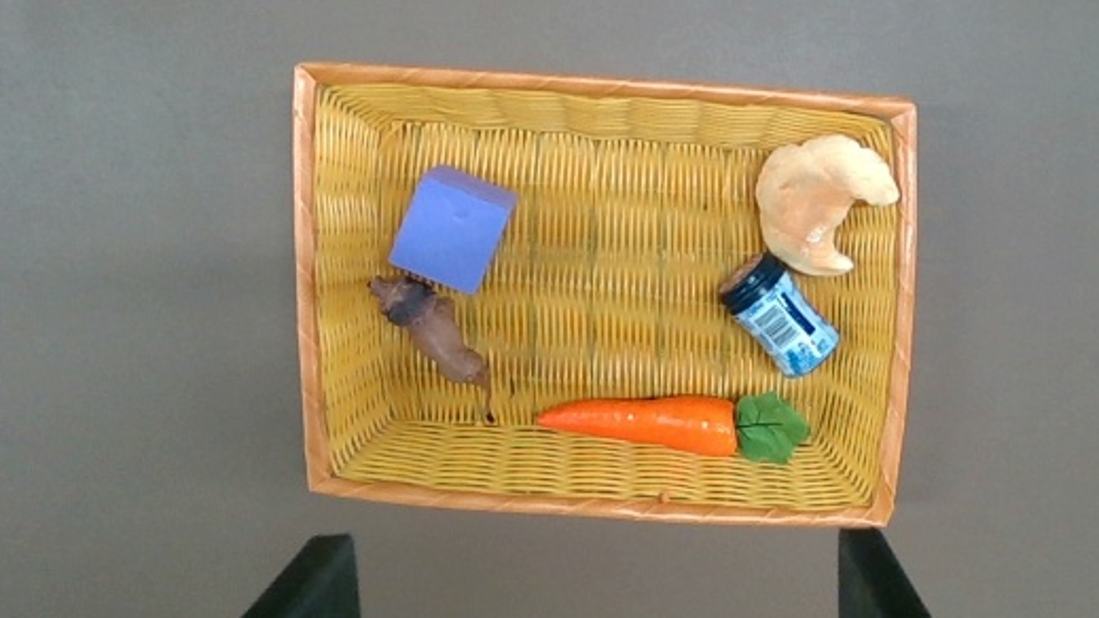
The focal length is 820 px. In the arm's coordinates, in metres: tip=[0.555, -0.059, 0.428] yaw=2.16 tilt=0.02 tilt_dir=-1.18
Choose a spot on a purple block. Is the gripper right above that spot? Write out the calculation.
Purple block: at (454, 221)
Where the gripper would land: (645, 261)
Gap right in the image ≈ -0.119 m
Gap up in the image ≈ 0.036 m
Image right, in the arm's axes = (cos(yaw), sin(yaw)) = (cos(2.16), sin(2.16)) = (-0.556, 0.831)
Image up, in the arm's axes = (-sin(yaw), cos(yaw)) = (-0.831, -0.556)
Move = gap right × image right + gap up × image up = -0.119 × (-0.556, 0.831) + 0.036 × (-0.831, -0.556) = (0.036, -0.119) m
Goal = tip + move = (0.555, -0.059) + (0.036, -0.119) = (0.591, -0.178) m
Distance to move = √(0.036² + (-0.119)²) = 0.124 m
Lined up (within 0.02 m)? 0.124 ≥ 0.02, so no
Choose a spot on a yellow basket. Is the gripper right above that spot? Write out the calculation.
Yellow basket: at (634, 176)
Where the gripper would land: (645, 261)
Gap right in the image ≈ -0.006 m
Gap up in the image ≈ 0.061 m
Image right, in the arm's axes = (cos(yaw), sin(yaw)) = (cos(2.16), sin(2.16)) = (-0.556, 0.831)
Image up, in the arm's axes = (-sin(yaw), cos(yaw)) = (-0.831, -0.556)
Move = gap right × image right + gap up × image up = -0.006 × (-0.556, 0.831) + 0.061 × (-0.831, -0.556) = (-0.047, -0.039) m
Goal = tip + move = (0.555, -0.059) + (-0.047, -0.039) = (0.508, -0.098) m
Distance to move = √((-0.047)² + (-0.039)²) = 0.061 m
Lined up (within 0.02 m)? 0.061 ≥ 0.02, so no
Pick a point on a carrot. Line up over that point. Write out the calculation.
Carrot: at (680, 422)
Where the gripper would land: (645, 261)
Gap right in the image ≈ 0.025 m
Gap up in the image ≈ -0.109 m
Image right, in the arm's axes = (cos(yaw), sin(yaw)) = (cos(2.16), sin(2.16)) = (-0.556, 0.831)
Image up, in the arm's axes = (-sin(yaw), cos(yaw)) = (-0.831, -0.556)
Move = gap right × image right + gap up × image up = 0.025 × (-0.556, 0.831) + (-0.109) × (-0.831, -0.556) = (0.077, 0.081) m
Goal = tip + move = (0.555, -0.059) + (0.077, 0.081) = (0.632, 0.022) m
Distance to move = √(0.077² + 0.081²) = 0.112 m
Lined up already (within 0.02 m)? 0.112 ≥ 0.02, so no
